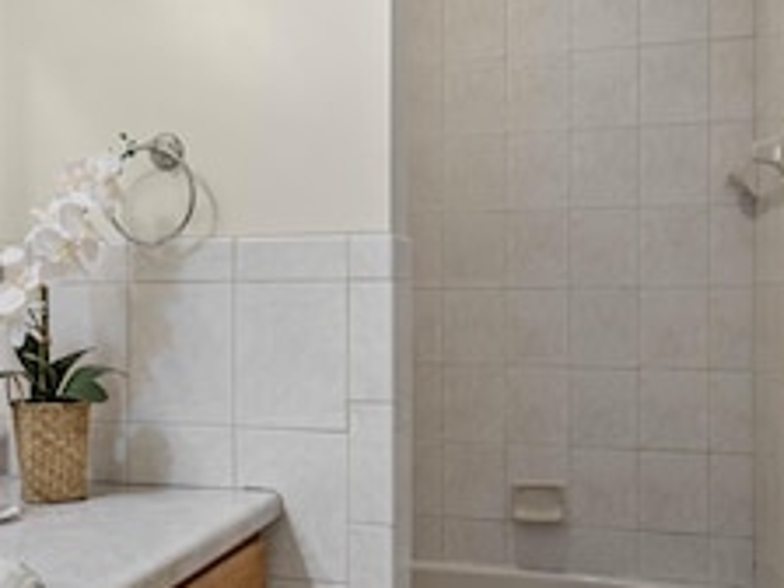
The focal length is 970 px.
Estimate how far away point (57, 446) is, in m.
1.54
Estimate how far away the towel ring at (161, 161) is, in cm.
168.6
